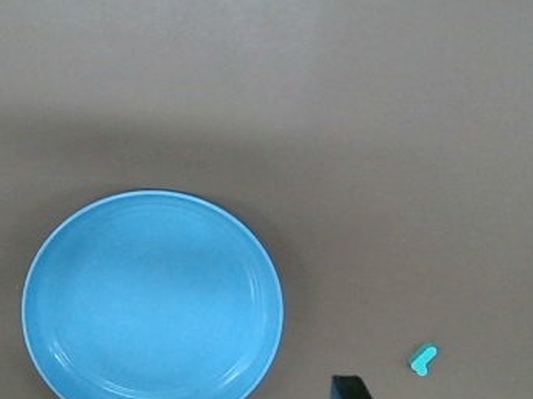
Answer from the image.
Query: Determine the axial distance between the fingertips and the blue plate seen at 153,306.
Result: 30.9 centimeters
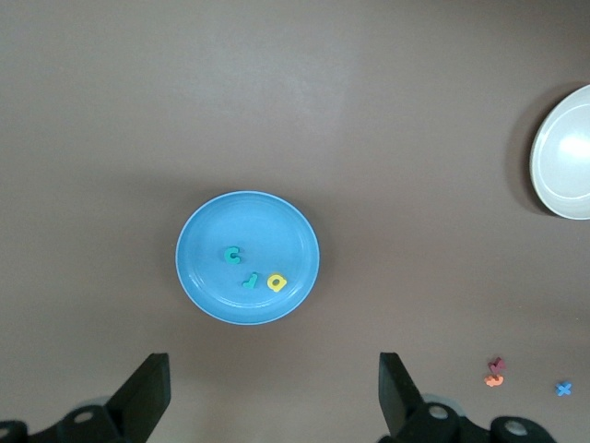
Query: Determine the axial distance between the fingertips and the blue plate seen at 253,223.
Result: 34.6 centimeters
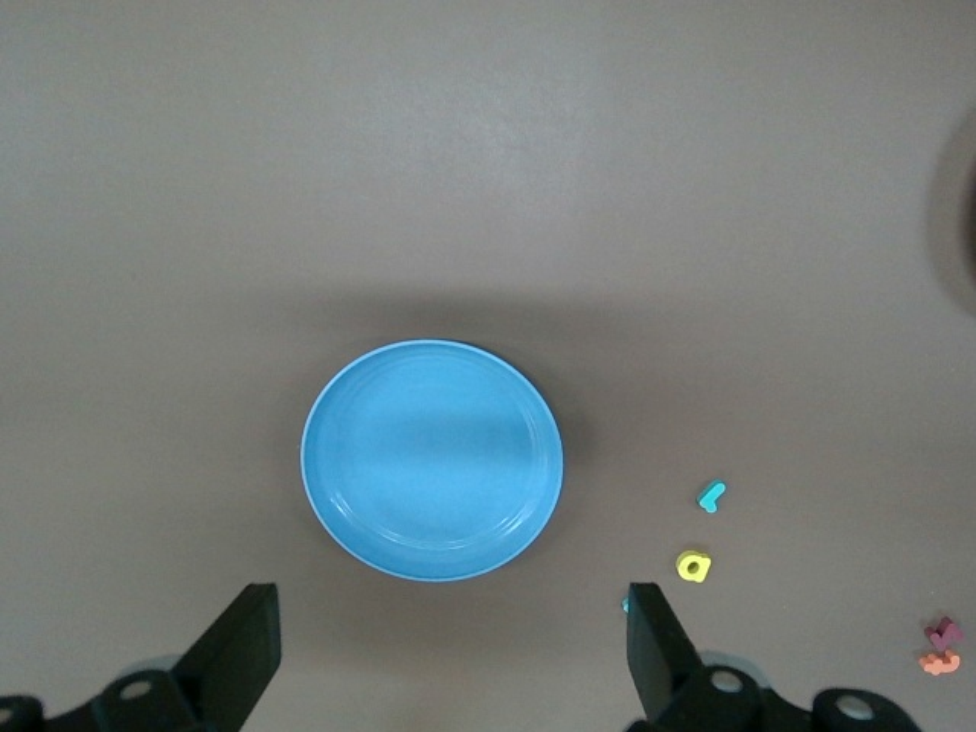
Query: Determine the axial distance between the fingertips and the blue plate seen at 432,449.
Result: 30.1 centimeters
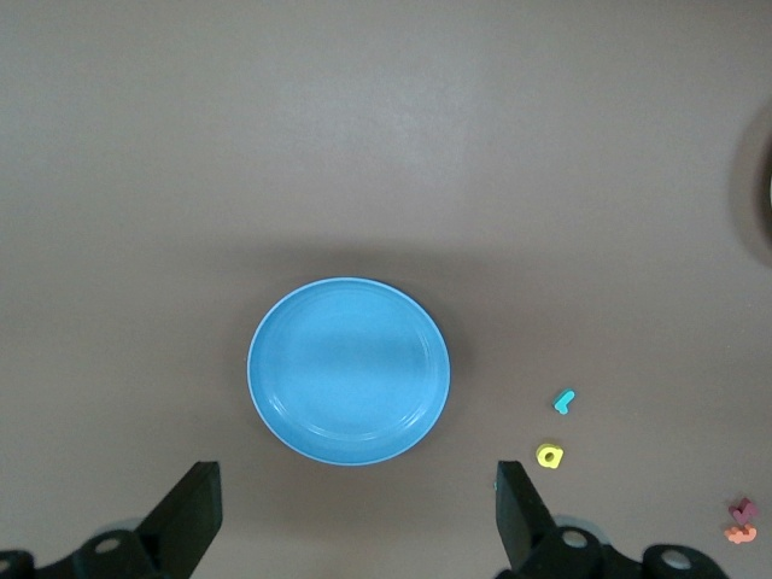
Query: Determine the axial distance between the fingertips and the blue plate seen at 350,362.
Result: 31.1 centimeters
